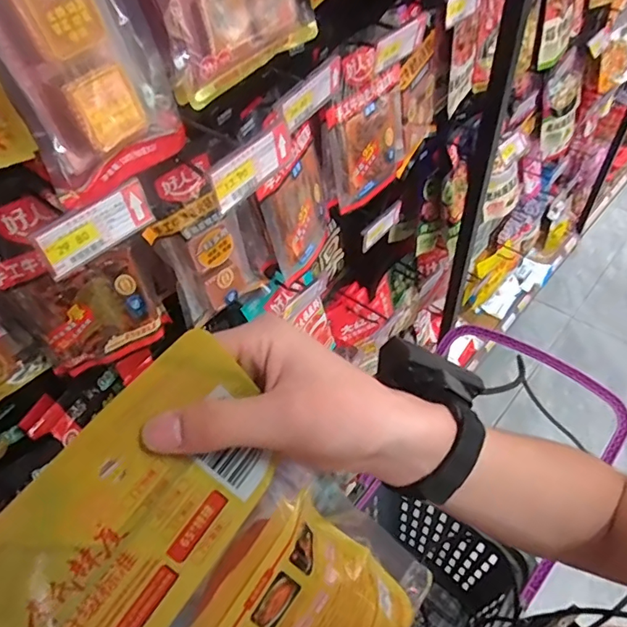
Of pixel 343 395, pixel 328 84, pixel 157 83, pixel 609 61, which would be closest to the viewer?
pixel 343 395

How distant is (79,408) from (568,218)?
6.471 ft

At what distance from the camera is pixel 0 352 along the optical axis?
21.99 inches

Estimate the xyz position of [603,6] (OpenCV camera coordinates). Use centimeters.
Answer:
(71.7, -76.0, 122.1)

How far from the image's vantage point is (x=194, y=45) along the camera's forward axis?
0.459m

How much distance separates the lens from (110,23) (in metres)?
0.376

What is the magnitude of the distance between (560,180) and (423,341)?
0.915 m

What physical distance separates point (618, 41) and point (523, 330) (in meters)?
0.972

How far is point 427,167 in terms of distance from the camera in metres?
1.003

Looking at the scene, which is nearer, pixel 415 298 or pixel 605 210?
pixel 415 298

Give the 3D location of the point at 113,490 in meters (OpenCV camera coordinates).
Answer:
(-0.082, 0.073, 0.203)

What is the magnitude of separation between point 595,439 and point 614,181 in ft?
3.993

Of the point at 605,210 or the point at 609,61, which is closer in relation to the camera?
the point at 609,61

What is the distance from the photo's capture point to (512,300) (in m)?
1.877

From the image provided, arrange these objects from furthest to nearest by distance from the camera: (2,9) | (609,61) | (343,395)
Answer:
(609,61)
(2,9)
(343,395)

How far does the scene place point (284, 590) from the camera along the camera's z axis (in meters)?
0.227

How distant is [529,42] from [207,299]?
2.863 ft

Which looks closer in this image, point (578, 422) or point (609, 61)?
point (609, 61)

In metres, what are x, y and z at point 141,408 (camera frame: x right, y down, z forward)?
(-0.074, 0.040, 0.210)

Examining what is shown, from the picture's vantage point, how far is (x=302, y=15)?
0.559m

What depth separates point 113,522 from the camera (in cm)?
20.3

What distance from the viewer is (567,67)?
1.196m

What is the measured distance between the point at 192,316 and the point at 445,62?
0.629 meters
